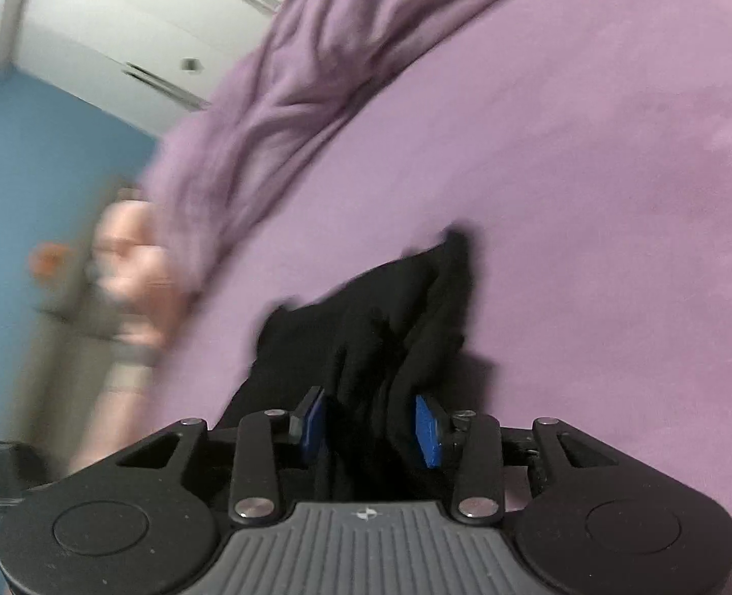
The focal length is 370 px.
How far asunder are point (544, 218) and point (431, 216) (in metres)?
0.10

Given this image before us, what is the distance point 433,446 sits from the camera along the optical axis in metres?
0.09

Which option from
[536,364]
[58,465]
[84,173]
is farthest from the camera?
[84,173]

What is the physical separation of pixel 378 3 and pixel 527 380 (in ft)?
1.60

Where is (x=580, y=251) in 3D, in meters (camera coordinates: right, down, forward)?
(0.103, -0.022, 0.160)

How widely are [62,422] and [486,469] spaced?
5.292 ft

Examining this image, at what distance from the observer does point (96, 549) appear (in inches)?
1.41

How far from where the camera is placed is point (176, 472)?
62 millimetres

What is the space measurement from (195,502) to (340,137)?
0.54 meters

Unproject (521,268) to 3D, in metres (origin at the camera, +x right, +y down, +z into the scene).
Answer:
(0.081, -0.016, 0.186)

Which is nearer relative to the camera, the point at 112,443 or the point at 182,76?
the point at 112,443

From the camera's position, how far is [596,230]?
15.7 cm

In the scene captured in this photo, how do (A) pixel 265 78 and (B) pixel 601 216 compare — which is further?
(A) pixel 265 78

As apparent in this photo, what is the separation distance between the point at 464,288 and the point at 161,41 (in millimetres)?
2465

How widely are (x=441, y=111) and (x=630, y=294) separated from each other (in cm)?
26.1

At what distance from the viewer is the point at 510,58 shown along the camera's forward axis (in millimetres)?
270

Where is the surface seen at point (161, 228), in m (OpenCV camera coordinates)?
(-0.512, -0.177, 0.846)

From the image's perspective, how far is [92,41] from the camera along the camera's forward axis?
1.52 meters

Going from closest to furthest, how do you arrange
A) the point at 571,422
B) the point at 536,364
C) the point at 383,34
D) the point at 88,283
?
1. the point at 571,422
2. the point at 536,364
3. the point at 383,34
4. the point at 88,283

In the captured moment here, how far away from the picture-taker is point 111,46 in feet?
5.20

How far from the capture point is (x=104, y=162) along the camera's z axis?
1.81 metres

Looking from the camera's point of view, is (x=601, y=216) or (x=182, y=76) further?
(x=182, y=76)

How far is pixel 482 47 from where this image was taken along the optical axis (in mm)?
316
